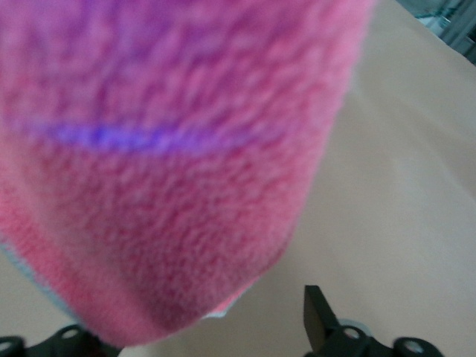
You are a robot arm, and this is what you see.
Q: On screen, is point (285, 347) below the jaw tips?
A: yes
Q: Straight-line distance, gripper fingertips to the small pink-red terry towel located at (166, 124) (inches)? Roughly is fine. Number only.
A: 5
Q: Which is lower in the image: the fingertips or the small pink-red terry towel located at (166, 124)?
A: the fingertips
